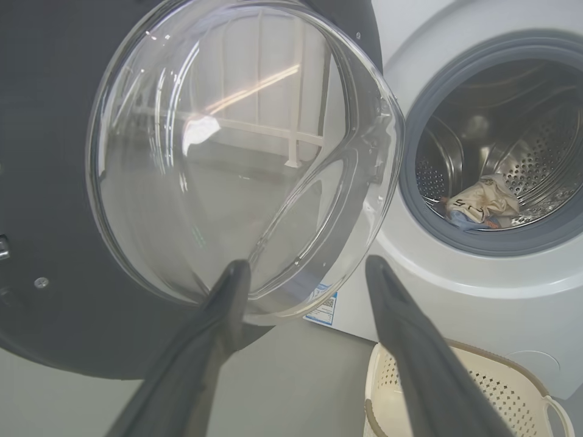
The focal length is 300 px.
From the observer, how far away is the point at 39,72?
164mm

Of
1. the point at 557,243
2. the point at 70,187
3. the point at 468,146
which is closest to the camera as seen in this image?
the point at 70,187

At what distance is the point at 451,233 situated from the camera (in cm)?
51.6

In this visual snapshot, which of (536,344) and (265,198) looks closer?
(265,198)

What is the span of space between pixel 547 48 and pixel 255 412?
72.9cm

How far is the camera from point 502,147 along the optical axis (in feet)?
2.307

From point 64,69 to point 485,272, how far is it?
0.610 metres

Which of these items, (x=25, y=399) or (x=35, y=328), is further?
(x=25, y=399)

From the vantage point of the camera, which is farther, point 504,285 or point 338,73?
point 504,285

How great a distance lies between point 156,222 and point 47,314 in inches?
3.66

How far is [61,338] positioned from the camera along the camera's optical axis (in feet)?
0.709

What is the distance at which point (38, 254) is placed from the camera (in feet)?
0.622

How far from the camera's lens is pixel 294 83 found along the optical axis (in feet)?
0.875

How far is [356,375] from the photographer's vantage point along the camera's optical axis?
23.66 inches

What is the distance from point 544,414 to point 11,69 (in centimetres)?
71.8

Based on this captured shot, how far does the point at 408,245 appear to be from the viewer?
540mm

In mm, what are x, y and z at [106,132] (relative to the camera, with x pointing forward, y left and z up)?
(196, 116, 54)

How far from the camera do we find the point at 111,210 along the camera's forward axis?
8.26 inches

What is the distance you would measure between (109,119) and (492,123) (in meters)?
0.809

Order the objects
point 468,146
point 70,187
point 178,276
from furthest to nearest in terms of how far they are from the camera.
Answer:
point 468,146 > point 178,276 > point 70,187

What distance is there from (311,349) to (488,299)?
1.254 feet

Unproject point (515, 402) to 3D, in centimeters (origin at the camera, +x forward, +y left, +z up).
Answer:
(46.5, -39.7, -32.7)

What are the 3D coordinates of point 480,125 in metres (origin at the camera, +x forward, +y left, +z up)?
(0.708, -0.474, 0.236)
